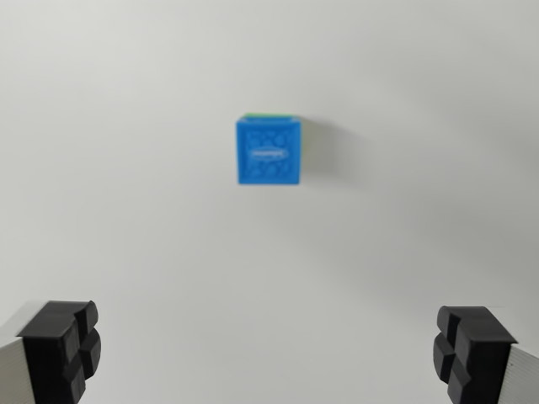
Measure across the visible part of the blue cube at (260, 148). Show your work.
Physical size ≈ 5.3 cm
Edges: (237, 148), (300, 148)
Size in the image = 300 − 237 = 63 px
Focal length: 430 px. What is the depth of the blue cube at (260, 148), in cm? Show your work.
Distance = focal length × physical size ÷ size in the image = 430 × 5.3 ÷ 63 = 36.2 cm
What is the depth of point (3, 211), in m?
0.478
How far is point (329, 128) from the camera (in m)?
0.453
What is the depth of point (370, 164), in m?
0.464
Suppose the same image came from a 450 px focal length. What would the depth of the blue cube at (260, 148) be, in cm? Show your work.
Distance = focal length × physical size ÷ size in the image = 450 × 5.3 ÷ 63 = 37.9 cm
